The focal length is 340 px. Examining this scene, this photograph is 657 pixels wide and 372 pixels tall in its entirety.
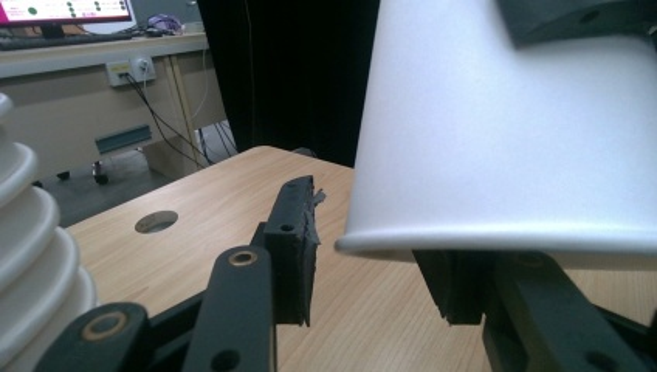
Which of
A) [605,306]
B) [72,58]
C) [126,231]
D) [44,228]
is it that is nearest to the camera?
[44,228]

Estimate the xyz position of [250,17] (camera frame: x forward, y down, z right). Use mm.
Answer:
(1256, -632, -295)

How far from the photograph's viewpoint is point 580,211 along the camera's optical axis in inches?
2.43

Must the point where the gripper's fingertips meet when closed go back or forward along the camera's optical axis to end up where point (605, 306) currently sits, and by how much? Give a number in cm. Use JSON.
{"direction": "forward", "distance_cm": 15.4}

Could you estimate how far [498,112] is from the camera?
78 mm

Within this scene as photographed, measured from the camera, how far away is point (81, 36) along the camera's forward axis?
137.2 centimetres

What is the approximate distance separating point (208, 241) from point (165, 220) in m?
0.082

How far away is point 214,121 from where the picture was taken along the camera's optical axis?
5.442ft

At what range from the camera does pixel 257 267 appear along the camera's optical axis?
0.071 meters

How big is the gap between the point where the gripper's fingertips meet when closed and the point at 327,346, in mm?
175

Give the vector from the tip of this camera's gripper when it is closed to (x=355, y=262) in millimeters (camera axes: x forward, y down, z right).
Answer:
(215, 67, 16)

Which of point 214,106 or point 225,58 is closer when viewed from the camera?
point 225,58

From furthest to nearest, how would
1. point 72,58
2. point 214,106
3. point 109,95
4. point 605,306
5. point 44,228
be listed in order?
point 214,106 > point 109,95 > point 72,58 > point 605,306 > point 44,228

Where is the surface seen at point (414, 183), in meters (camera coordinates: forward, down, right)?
(0.087, -0.001, 0.022)

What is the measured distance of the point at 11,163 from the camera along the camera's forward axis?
0.247ft

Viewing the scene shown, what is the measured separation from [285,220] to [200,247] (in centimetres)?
31.1

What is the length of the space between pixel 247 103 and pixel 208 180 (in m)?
0.994

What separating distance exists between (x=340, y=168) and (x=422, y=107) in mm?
432

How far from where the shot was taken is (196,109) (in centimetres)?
156.6

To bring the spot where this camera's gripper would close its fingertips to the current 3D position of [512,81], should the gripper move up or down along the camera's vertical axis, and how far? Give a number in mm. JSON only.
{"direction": "up", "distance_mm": 32}

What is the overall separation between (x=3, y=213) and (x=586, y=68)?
0.425ft

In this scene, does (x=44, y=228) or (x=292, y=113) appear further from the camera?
(x=292, y=113)

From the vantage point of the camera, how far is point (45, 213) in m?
0.083

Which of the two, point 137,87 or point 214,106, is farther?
point 214,106

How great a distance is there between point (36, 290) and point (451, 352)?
243 mm

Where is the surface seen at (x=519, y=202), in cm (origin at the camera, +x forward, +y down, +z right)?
(6.4, 0.3, 3.6)

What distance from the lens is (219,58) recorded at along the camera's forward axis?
1.337m
